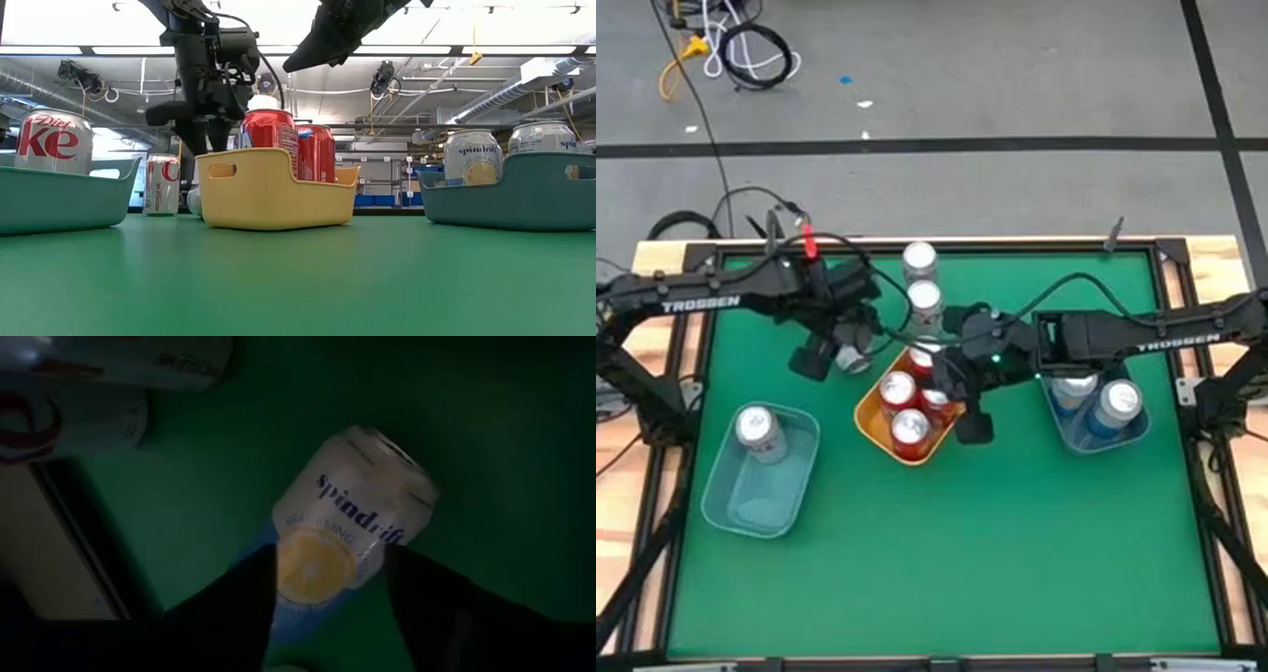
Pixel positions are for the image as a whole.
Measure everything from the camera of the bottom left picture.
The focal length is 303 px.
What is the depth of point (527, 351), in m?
0.152
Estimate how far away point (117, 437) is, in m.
0.202
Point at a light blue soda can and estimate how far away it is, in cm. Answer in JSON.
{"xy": [359, 504], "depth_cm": 13.5}
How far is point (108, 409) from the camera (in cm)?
18.0
